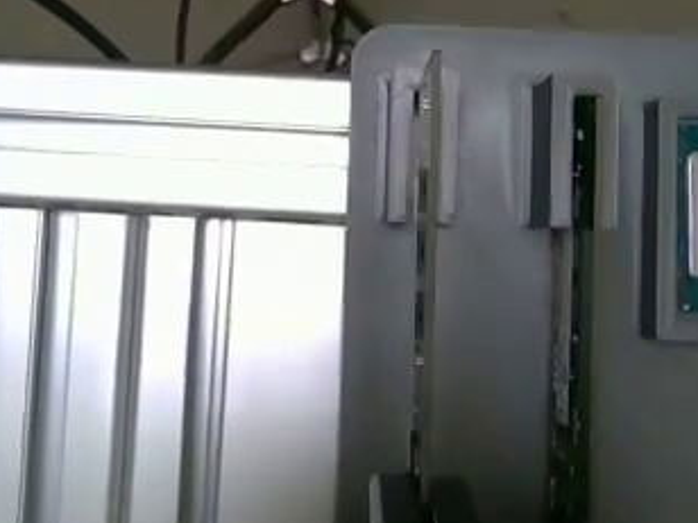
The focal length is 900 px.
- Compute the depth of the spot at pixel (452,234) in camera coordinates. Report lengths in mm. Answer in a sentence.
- The z-distance from the camera to the spot at pixel (452,234) is 219 mm.
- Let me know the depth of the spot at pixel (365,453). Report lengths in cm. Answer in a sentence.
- The spot at pixel (365,453) appears at a camera distance of 22.1 cm.
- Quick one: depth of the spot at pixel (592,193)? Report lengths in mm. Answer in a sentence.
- Seen from the camera, the spot at pixel (592,193) lies at a depth of 195 mm.
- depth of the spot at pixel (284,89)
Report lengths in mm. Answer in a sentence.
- In camera coordinates, the spot at pixel (284,89) has a depth of 227 mm.
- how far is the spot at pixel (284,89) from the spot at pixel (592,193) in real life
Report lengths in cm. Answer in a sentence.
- The estimated distance from the spot at pixel (284,89) to the spot at pixel (592,193) is 8.2 cm.
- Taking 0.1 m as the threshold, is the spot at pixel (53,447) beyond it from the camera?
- Yes.
